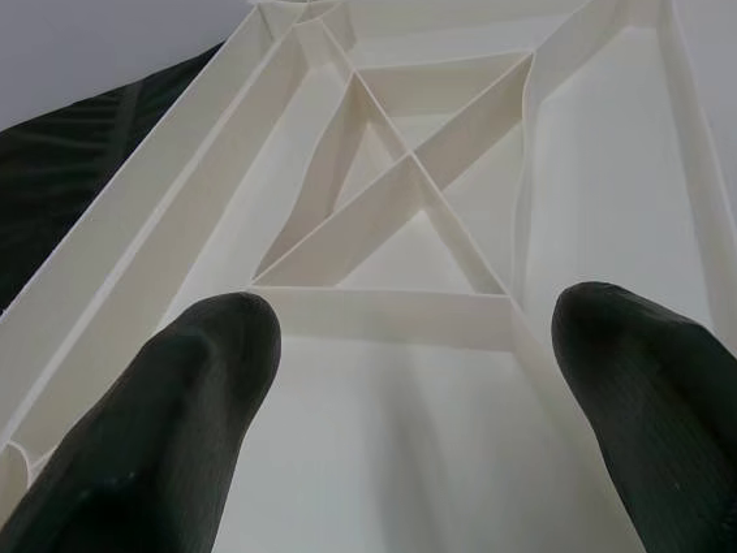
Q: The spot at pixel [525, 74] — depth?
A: 0.267m
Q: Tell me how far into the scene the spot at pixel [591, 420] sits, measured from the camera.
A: 0.090m
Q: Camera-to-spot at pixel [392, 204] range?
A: 0.246m
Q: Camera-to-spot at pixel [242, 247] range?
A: 0.255m
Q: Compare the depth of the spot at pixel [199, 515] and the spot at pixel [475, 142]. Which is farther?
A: the spot at pixel [475, 142]
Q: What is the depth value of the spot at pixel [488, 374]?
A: 0.182m
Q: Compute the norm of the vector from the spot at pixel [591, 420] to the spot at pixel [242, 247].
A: 0.196m
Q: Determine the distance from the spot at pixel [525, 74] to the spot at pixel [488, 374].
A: 0.165m
